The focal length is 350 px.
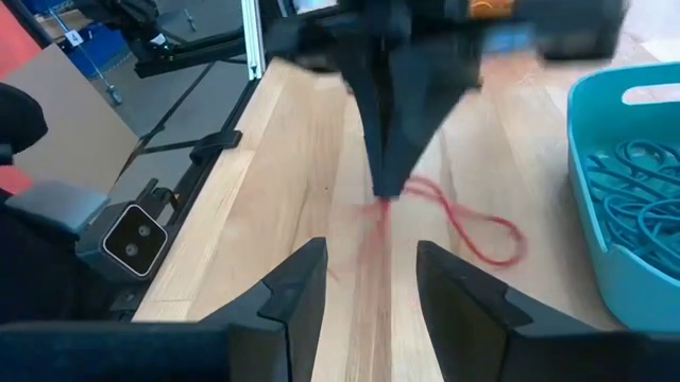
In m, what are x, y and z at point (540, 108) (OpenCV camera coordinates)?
(0.170, -0.073, 0.291)

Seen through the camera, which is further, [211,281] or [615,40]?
[211,281]

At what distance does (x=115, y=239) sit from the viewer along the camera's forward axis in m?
0.238

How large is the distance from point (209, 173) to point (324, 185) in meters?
0.135

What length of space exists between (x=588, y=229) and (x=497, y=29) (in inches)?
4.47

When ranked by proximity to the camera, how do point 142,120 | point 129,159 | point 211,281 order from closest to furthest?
point 211,281 < point 129,159 < point 142,120

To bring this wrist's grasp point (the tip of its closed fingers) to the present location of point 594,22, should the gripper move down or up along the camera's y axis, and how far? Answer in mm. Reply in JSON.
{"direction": "up", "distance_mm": 80}

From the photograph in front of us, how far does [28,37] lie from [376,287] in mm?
2411

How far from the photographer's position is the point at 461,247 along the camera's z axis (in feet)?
0.711

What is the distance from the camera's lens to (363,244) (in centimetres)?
23.8

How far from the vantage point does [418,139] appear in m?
0.185

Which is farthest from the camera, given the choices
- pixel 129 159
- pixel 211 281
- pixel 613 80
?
pixel 129 159

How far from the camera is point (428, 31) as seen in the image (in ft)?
0.548

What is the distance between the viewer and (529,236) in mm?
210

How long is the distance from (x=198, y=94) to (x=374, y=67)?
9.310 feet

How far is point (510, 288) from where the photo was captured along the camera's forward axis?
2.86 inches

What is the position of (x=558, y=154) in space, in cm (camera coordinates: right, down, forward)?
(15.9, -2.9, 25.0)

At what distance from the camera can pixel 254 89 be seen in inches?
18.44

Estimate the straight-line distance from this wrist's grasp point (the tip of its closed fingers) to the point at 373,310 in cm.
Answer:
10.7

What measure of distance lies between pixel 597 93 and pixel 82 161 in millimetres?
2333

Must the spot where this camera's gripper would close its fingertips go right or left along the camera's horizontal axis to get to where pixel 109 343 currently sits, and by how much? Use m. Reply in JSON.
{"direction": "left", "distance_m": 0.034}

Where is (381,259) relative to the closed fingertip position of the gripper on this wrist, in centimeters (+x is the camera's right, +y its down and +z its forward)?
(1.7, 2.4, 11.7)

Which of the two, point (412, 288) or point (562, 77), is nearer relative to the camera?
point (412, 288)

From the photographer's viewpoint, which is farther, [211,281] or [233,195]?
[233,195]

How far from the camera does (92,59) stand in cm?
280.1

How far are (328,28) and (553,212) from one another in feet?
0.587

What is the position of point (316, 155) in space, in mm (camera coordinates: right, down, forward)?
(-23, -37, 325)
